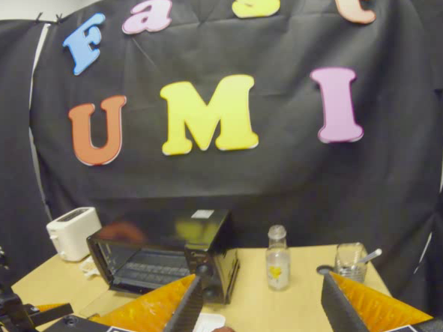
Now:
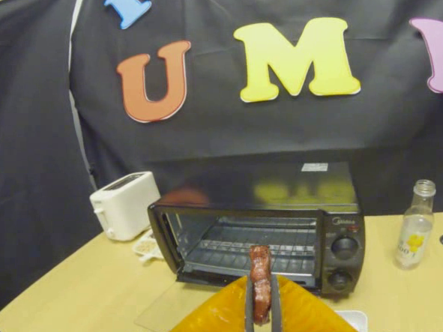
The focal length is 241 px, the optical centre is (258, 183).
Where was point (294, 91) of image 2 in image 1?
[203, 146]
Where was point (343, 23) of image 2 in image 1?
[251, 80]
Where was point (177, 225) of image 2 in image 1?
[107, 251]
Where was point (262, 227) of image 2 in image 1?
[172, 255]
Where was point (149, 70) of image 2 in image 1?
[93, 120]
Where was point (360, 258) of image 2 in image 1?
[224, 279]
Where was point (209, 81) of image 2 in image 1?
[139, 134]
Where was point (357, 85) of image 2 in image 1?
[256, 139]
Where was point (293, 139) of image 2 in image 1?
[201, 186]
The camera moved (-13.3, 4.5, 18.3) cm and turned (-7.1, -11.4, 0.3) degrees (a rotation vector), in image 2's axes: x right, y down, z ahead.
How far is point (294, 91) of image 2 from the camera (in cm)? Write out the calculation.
Same point in image 1: (203, 146)
Lens distortion: too large to triangulate
Depth by eye ≈ 63.8 cm
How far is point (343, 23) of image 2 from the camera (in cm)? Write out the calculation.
Same point in image 1: (251, 80)
Lens distortion: too large to triangulate
Depth by eye ≈ 52.1 cm
